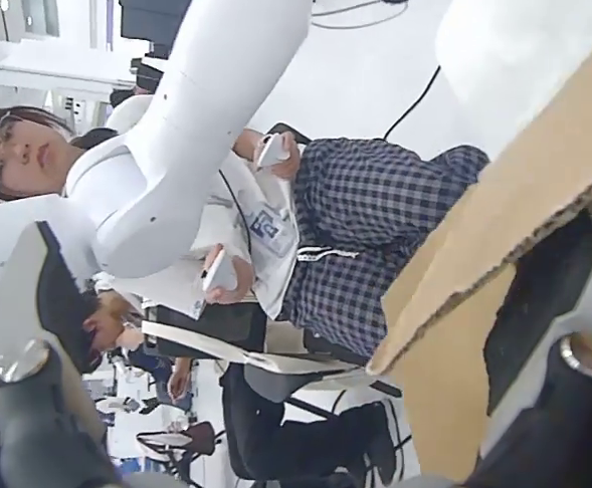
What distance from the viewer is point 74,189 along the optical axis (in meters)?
0.430

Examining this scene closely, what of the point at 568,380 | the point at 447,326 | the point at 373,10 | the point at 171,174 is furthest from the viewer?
the point at 373,10

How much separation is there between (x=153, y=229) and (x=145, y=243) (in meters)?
0.017

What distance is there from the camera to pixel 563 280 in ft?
0.278

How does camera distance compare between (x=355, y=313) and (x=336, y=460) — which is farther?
(x=336, y=460)

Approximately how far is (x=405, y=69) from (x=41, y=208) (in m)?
1.559

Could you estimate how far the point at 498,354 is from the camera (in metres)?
0.094

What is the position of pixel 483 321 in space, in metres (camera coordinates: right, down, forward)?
(0.080, 0.034, 0.209)

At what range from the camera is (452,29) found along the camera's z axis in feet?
1.605

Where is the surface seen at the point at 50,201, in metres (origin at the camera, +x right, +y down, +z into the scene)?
(-0.219, -0.038, 0.426)

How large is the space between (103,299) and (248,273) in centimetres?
84.7

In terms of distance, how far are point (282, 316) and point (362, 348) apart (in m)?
0.221

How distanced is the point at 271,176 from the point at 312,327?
12.36 inches

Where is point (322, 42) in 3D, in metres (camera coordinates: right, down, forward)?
(0.124, -1.067, 2.455)

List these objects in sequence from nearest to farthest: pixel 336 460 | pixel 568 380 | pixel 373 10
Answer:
pixel 568 380, pixel 336 460, pixel 373 10

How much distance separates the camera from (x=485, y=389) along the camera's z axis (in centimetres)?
20.6

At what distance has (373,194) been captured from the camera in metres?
0.822

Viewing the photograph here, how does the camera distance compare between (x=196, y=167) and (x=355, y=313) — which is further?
(x=355, y=313)

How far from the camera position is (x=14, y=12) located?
5154mm

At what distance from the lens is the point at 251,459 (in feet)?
4.980

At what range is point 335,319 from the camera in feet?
2.974

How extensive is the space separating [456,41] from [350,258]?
49.3 cm
